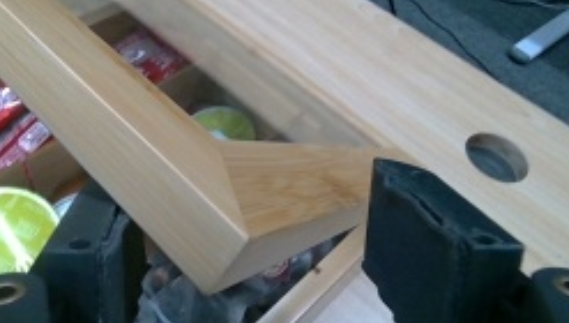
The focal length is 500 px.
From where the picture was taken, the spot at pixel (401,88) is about 44.6 centimetres away.
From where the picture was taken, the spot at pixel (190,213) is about 7.6 centimetres away.
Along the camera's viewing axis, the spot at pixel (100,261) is 6.8 centimetres out.
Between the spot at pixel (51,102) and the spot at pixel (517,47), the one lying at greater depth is the spot at pixel (517,47).
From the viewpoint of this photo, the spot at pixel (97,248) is 6.9 centimetres away.
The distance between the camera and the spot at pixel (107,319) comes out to 7.0 centimetres.
